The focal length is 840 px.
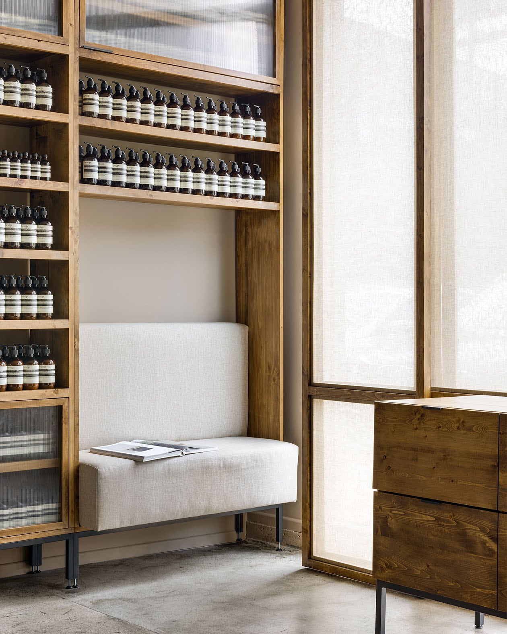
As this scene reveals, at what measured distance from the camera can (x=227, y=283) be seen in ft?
15.2

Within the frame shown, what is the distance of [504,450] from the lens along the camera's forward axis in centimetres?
259

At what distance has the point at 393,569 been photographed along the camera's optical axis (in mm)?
2906

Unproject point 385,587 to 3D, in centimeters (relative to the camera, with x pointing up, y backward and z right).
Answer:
(-96, -297, 47)

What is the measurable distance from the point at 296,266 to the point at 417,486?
6.33ft

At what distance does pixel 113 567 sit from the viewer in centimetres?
399

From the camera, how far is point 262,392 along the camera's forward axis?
177 inches

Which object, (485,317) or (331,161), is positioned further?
(331,161)

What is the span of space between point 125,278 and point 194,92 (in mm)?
1059

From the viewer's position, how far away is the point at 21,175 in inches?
139

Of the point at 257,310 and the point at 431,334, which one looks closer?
the point at 431,334

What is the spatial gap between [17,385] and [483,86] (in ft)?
7.41

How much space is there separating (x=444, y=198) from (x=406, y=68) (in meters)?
0.61

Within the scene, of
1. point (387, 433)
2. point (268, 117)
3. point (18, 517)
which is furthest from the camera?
point (268, 117)

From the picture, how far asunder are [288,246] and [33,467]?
186 cm

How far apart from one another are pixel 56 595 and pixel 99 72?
2373 millimetres

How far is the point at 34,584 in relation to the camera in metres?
3.66

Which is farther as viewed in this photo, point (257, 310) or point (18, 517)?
point (257, 310)

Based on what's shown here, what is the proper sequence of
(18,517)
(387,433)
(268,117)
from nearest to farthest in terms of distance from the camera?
(387,433)
(18,517)
(268,117)

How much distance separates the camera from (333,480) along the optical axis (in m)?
3.91

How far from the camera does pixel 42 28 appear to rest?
11.6 ft

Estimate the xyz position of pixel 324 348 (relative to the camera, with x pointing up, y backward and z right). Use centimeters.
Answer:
(-15, -397, 34)

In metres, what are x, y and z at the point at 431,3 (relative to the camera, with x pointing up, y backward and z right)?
(1.33, -3.54, 0.75)
